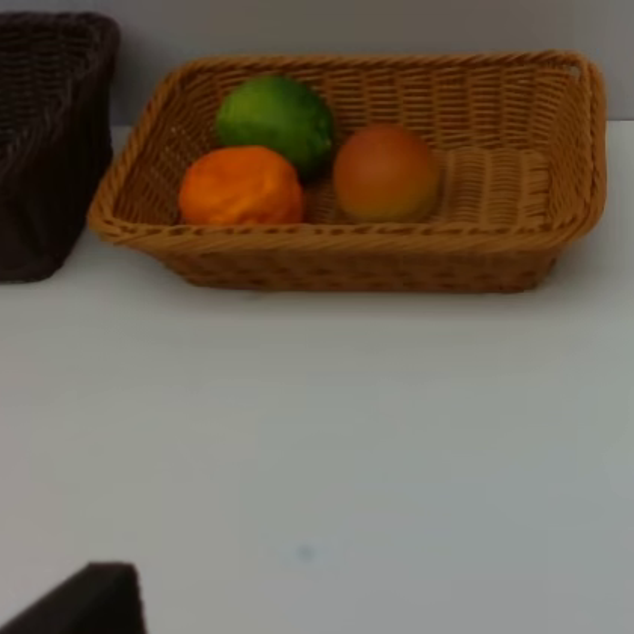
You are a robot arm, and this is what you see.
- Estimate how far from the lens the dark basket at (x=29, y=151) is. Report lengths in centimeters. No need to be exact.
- 52 cm.
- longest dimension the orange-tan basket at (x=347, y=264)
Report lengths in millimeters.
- 293 mm.
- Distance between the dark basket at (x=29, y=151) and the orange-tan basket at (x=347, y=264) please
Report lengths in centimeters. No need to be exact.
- 19 cm.
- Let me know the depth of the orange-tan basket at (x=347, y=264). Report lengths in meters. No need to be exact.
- 0.53 m.
